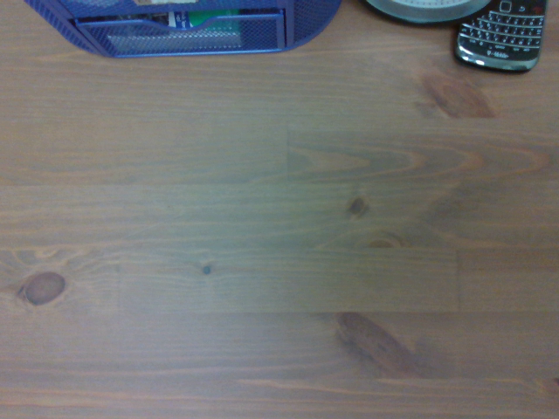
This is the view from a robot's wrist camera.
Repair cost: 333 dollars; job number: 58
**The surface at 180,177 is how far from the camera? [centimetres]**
37

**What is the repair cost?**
333 dollars

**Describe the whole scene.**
The photo looks down on a wooden surface with visible grain and several dark knots. Along the top edge are a blue mesh organizer, part of a round silvery object, and a black phone with a keyboard. The rest of the surface is clear.

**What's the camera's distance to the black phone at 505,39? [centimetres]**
36

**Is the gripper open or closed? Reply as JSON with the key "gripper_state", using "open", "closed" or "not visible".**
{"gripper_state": "not visible"}

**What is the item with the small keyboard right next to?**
It is next to a round, silvery object that is partly cut off by the top of the photo.

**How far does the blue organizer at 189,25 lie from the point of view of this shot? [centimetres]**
34

